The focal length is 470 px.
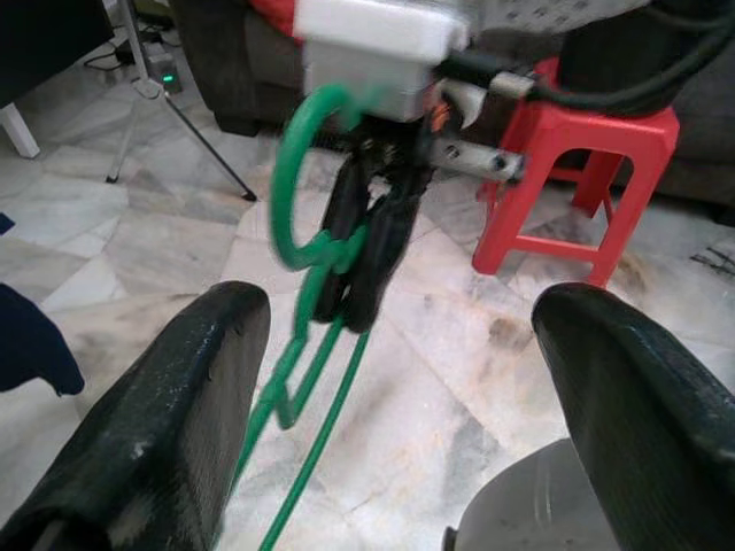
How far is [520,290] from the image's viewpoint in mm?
1144

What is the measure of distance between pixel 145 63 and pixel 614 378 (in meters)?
1.231

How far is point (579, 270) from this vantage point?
3.945 ft

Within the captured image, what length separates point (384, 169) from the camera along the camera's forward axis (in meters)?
0.205

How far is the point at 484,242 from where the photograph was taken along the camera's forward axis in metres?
1.145

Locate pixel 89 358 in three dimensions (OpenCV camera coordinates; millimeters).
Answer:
(-591, 171, 955)

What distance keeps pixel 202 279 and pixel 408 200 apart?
99.5 cm

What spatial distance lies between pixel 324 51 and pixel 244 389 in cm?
11.6

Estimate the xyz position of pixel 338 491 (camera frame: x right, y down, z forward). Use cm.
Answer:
(-6.2, 38.3, 82.1)

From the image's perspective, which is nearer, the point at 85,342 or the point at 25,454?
the point at 25,454

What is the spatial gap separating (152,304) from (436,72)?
1.050m

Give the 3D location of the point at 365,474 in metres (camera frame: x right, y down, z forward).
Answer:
(-0.014, 0.361, 0.843)

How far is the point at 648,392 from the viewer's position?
6.5 centimetres

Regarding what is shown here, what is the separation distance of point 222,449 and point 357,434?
863mm

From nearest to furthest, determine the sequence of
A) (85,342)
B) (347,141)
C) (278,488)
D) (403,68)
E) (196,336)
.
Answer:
(196,336), (403,68), (347,141), (278,488), (85,342)

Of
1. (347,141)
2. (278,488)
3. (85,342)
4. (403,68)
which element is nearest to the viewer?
(403,68)

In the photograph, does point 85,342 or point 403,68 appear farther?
point 85,342

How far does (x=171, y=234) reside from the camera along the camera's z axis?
1199mm

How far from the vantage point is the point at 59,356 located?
0.735 metres

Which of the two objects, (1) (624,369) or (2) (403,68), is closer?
(1) (624,369)

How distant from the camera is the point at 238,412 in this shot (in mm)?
82

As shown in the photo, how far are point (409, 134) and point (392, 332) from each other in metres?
0.870

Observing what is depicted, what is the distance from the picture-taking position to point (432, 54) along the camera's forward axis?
0.468 ft
